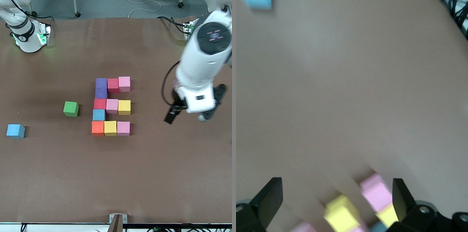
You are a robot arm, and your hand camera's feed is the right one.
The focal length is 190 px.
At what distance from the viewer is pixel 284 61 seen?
50.5cm

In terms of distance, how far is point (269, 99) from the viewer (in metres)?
0.513

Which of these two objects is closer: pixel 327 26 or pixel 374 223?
pixel 327 26

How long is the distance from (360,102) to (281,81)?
22.6cm

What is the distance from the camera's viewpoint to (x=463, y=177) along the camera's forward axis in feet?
1.772

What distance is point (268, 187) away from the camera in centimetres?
12.9

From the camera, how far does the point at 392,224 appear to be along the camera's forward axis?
0.086m

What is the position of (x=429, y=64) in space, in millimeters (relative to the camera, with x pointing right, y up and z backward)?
(209, 140, -510)

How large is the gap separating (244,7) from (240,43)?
93mm

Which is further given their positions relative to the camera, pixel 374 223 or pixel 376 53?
pixel 374 223

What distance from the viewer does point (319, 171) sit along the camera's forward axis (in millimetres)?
534

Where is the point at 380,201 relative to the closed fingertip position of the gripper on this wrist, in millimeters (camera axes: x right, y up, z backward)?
(88, -159, -321)

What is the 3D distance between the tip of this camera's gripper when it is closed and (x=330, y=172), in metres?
0.387

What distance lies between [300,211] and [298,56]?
44.4cm

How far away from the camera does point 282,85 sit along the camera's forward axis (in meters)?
0.510

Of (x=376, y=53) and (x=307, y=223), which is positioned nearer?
(x=376, y=53)

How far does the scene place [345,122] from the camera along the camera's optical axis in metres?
0.521

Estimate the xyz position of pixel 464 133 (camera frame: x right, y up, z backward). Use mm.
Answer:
(318, -50, -529)

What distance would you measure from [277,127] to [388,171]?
0.339m

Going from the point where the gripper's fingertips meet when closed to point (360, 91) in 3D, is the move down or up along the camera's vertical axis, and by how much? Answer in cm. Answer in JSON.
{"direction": "up", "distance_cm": 13.2}

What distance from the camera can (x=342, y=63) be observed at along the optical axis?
506mm

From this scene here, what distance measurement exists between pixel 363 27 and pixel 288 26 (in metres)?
0.199

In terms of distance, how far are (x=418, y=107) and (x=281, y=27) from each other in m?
0.431

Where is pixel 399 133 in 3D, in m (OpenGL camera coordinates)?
(0.133, -0.048, -0.526)

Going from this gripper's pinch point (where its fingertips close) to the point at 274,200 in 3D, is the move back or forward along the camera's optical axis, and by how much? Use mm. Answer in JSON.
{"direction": "back", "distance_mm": 29}
